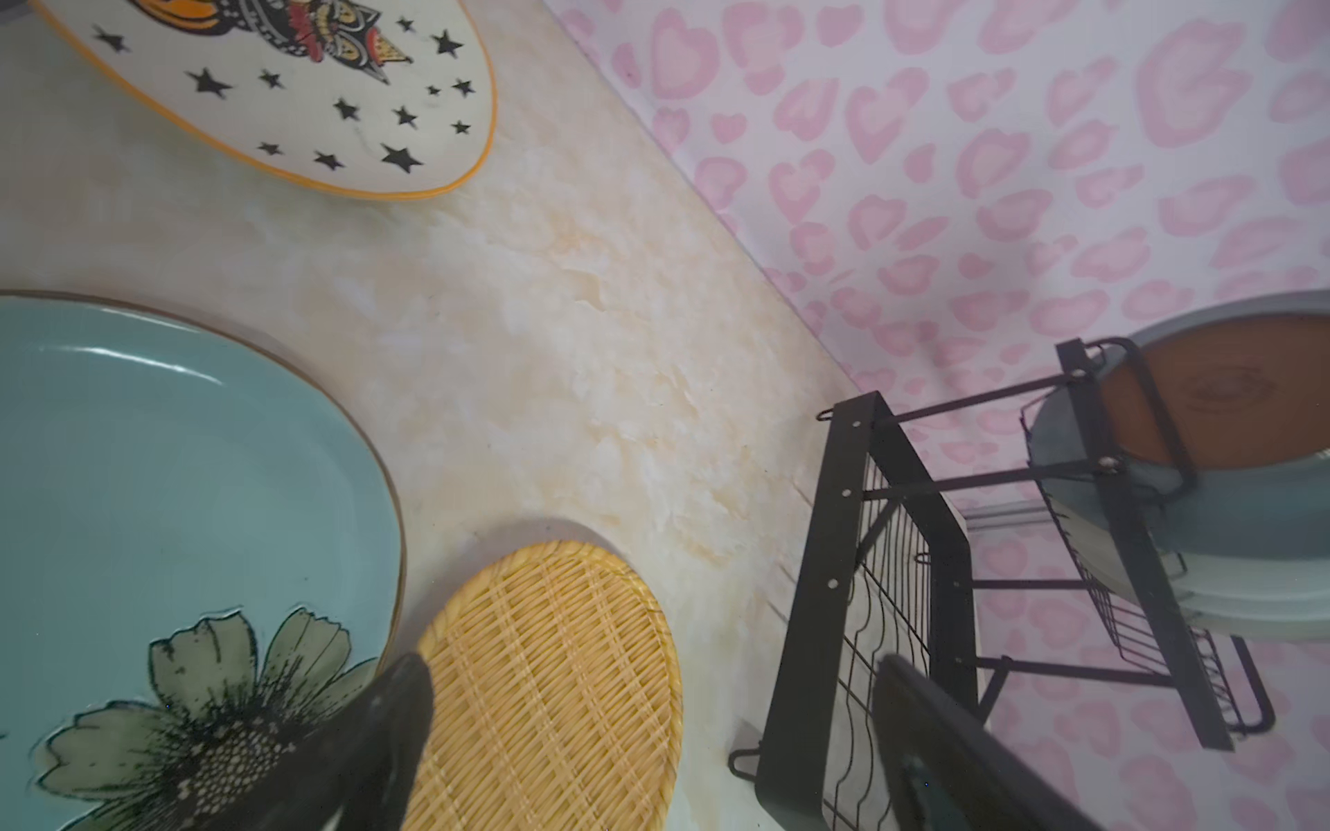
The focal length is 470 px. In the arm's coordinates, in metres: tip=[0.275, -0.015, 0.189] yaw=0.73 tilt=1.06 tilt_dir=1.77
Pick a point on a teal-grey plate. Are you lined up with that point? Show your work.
Teal-grey plate: pixel (201, 523)
Where the gripper would land, going straight down: (380, 648)
Gap right in the image: about -0.075 m
Gap up in the image: about 0.045 m
Image right, in the arm's axes = (cos(yaw), sin(yaw)) = (cos(0.73), sin(0.73)) = (0.745, 0.667)
Image up, in the arm's axes = (-sin(yaw), cos(yaw)) = (-0.667, 0.745)
Move = gap right * image right + gap up * image up = -0.075 * (0.745, 0.667) + 0.045 * (-0.667, 0.745) = (-0.086, -0.017) m
New position = tip + move = (0.275, -0.015) + (-0.086, -0.017) = (0.189, -0.032) m
Length of the move = sqrt((-0.086)^2 + (-0.017)^2) = 0.088 m
Lined up (within 0.02 m)? 0.088 >= 0.02, so no
